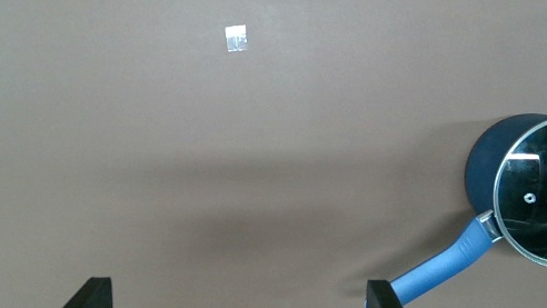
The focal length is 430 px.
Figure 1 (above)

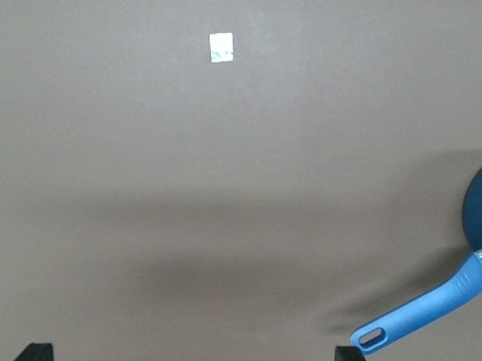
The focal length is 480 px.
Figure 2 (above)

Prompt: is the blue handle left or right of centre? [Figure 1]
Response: Right.

